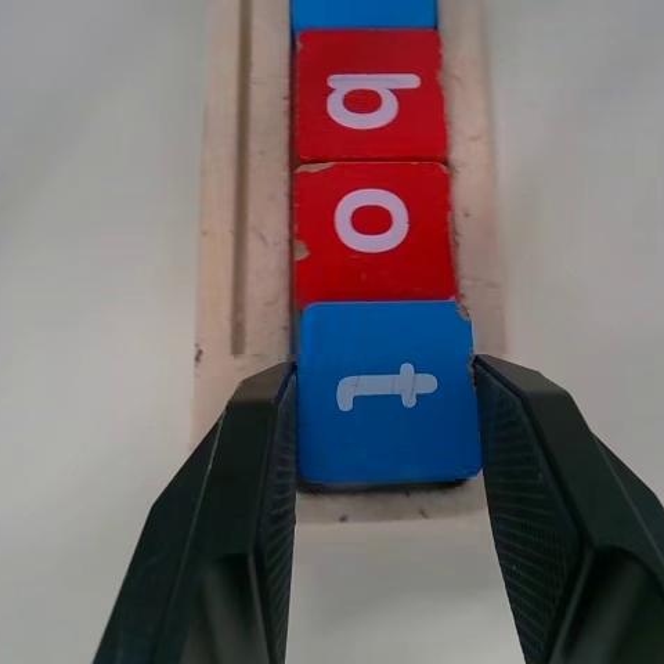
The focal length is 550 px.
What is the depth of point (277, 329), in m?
0.107
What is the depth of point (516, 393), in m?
0.077
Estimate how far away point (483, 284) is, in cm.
11.2
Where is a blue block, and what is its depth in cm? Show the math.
Position in the image: (386, 388)
Endpoints: (386, 303), (390, 483)
Span in the image = sqrt((390 - 386)^2 + (483 - 303)^2) = 180 px
True span: about 3.1 cm
Depth = focal length * true span / span in the image = 550 * 3.1 / 180 = 9.5 cm
